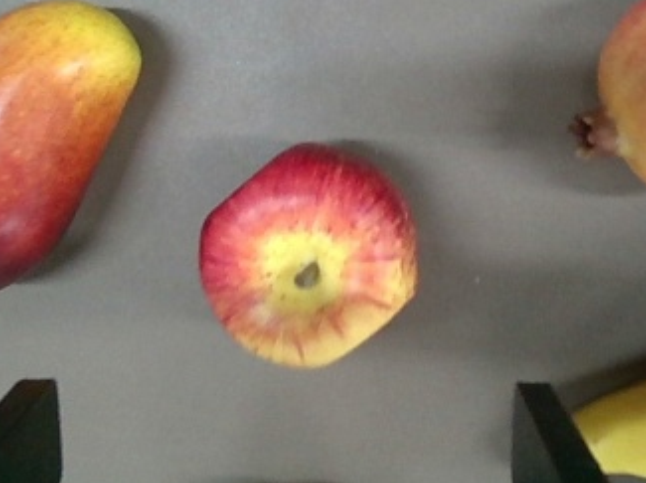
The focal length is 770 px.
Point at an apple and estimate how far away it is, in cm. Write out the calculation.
Position in the image: (309, 253)
Edge pixels: (226, 329), (393, 186)
Size in the image = √((393 - 226)² + (329 - 186)²) = 220 px
Actual size ≈ 6.8 cm
Distance = focal length × actual size / size in the image = 770 × 6.8 / 220 = 23.8 cm
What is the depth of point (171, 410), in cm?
30.3
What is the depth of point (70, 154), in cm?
25.7
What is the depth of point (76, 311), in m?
0.304
